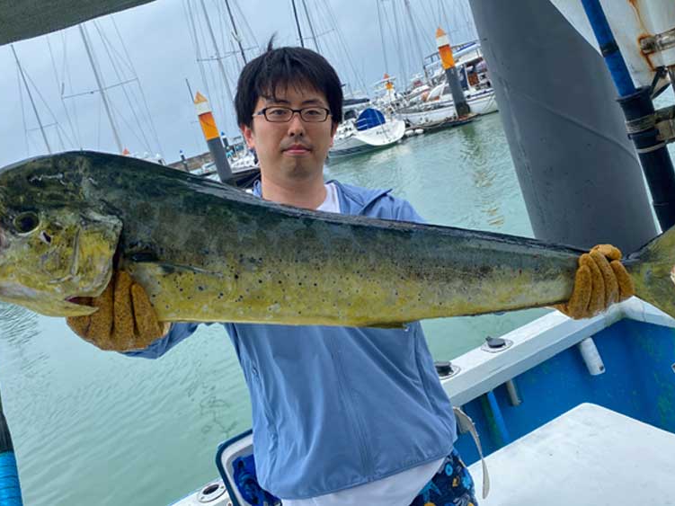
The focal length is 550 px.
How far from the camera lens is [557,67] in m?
2.48

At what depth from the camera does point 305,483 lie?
5.33 ft

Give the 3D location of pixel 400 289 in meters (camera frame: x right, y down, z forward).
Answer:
(0.17, 0.10, 1.50)

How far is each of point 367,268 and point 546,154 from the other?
1.52 m

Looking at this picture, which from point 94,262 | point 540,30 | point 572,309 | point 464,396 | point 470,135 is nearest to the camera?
point 94,262

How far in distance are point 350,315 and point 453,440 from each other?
2.22ft

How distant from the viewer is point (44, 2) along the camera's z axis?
2.50m

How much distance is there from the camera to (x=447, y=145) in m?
30.1

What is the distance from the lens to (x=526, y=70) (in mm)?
2538

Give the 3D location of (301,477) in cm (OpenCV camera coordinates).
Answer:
(-11, 67, 163)

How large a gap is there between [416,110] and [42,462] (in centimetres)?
3954

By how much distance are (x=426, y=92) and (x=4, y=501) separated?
53.0 metres

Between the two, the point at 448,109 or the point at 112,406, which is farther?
the point at 448,109

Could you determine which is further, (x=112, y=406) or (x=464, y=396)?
(x=112, y=406)

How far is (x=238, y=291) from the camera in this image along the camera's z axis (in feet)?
4.61

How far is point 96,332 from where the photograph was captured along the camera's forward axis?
1.41 meters

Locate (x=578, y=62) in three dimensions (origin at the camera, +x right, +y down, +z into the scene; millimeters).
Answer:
(1102, -871, 2472)

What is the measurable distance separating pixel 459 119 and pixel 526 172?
3691 centimetres

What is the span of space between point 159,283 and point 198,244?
14 cm

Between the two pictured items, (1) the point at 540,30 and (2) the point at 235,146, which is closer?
(1) the point at 540,30

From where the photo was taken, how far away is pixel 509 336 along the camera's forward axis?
3.74 meters

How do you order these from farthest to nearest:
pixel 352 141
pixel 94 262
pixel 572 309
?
pixel 352 141
pixel 572 309
pixel 94 262

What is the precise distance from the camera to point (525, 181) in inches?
109
